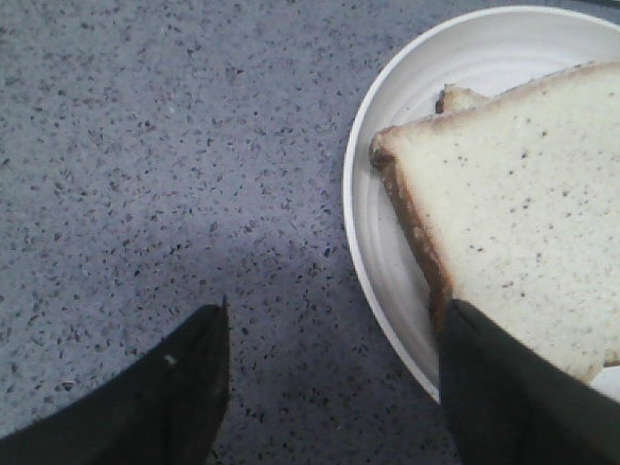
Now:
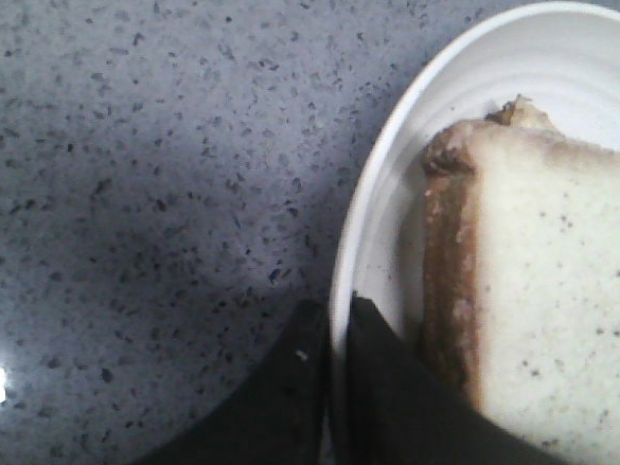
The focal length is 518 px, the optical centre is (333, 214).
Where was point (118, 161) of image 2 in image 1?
[217, 211]
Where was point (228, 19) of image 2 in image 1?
[255, 113]
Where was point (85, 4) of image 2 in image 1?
[177, 133]
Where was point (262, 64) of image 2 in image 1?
[282, 131]
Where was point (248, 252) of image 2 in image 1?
[306, 242]
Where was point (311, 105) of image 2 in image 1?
[319, 144]
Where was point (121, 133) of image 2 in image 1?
[215, 195]
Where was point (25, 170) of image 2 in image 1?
[172, 229]
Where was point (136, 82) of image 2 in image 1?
[215, 165]
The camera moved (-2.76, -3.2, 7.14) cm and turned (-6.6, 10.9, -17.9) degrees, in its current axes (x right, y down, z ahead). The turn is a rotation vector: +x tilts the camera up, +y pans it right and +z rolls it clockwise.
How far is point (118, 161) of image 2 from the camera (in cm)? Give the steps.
Same point in image 1: (217, 211)
Lens distortion: small
Without the rotation = (217, 211) rotated by (6.6, -10.9, 17.9) degrees = (124, 95)
Parallax in y = 95 − 161 = -66 px
Pixels from centre = 95 − 214 = -119 px
Depth = (focal length × move down − pixels from centre × move ahead) / parallax = (518 × (-3.2) − (-119) × 7.14) / (-66) = (-1657.6 − (-849.66)) / (-66) = -807.94 / (-66) = 12.2 cm
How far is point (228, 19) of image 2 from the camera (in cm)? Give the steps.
Same point in image 1: (255, 113)
Lens distortion: small
Without the rotation = (255, 113) rotated by (6.6, -10.9, 17.9) degrees = (195, 7)
Parallax in x = 195 − 228 = -33 px
Pixels from centre = 195 − 333 = -138 px
Depth = (focal length × move right − pixels from centre × move ahead) / parallax = (518 × (-2.76) − (-138) × 7.14) / (-33) = (-1429.68 − (-985.32)) / (-33) = -444.36 / (-33) = 13.5 cm
